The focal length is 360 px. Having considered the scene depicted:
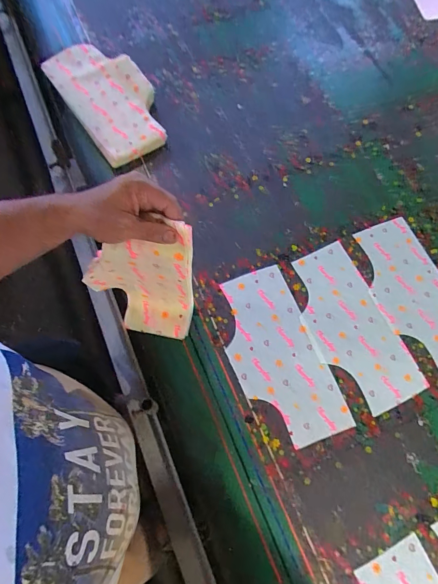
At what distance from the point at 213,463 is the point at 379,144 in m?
0.737

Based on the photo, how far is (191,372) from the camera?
2.024 feet

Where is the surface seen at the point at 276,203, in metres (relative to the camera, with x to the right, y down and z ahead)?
(0.118, -0.180, 0.732)

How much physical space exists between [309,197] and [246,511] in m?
0.583

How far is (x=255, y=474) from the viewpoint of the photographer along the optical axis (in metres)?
0.563

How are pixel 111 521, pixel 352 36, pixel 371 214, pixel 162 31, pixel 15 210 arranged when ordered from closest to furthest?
pixel 111 521
pixel 15 210
pixel 371 214
pixel 162 31
pixel 352 36

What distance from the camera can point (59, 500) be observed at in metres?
0.317

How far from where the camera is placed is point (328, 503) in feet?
1.815

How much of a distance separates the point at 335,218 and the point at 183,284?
381 mm

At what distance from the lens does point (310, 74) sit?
0.848 m

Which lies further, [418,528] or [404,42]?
[404,42]

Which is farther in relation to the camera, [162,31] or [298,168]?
[162,31]

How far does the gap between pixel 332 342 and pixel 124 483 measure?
1.329 ft

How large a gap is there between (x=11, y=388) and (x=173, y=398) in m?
0.318

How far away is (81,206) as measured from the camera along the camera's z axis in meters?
0.419

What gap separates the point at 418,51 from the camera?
90.8 cm

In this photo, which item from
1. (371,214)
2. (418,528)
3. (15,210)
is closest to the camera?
(15,210)

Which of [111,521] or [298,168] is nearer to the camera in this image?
[111,521]

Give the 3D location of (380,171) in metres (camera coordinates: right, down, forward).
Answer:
(0.348, -0.260, 0.773)

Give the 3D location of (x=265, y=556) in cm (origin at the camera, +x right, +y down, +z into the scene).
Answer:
(6.8, 39.2, 53.2)

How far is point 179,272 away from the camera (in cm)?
47.9

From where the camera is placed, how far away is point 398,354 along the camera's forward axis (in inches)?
25.20

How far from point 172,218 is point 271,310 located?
11.75 inches
